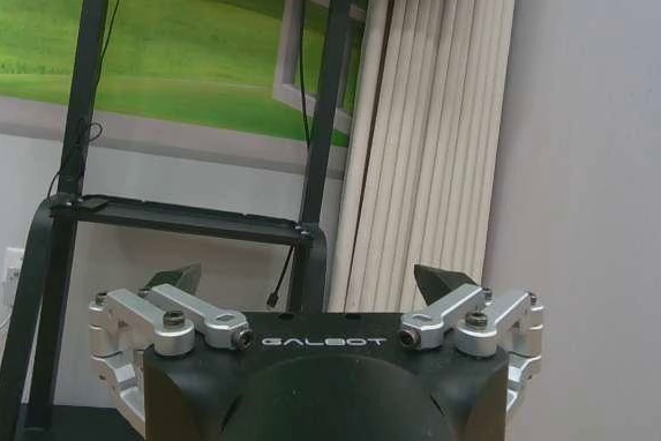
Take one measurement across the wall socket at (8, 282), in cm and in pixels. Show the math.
Real span: about 12.9 cm
Edge pixels: (5, 304), (15, 248)
Span in pixels = sqrt((15 - 5)^2 + (304 - 248)^2) = 57 px
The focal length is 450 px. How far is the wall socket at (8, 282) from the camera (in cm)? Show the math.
Depth = focal length * real span / span in pixels = 450 * 12.9 / 57 = 101.8 cm
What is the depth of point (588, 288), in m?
0.850
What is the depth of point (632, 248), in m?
0.777
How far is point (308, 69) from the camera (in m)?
1.147
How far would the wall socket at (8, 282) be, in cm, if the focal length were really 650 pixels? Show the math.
Depth = focal length * real span / span in pixels = 650 * 12.9 / 57 = 147.1 cm
